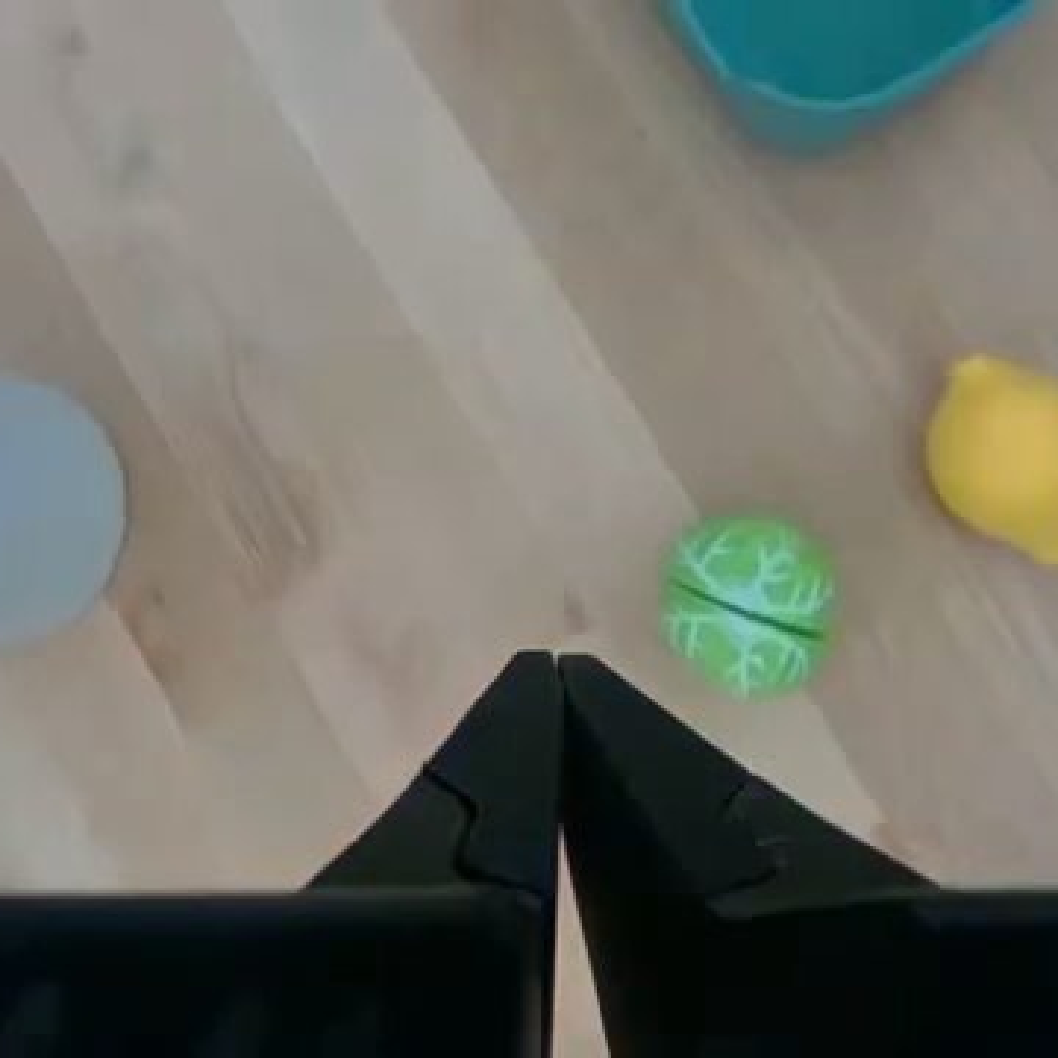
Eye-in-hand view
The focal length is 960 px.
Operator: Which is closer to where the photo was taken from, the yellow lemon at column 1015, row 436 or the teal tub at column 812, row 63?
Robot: Pretty sure it's the yellow lemon.
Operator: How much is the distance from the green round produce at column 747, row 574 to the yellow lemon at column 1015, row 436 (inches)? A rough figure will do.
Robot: roughly 3 inches
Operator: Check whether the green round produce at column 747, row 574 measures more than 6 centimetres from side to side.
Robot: no
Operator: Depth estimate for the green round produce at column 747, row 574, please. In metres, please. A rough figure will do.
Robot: Around 0.26 metres.
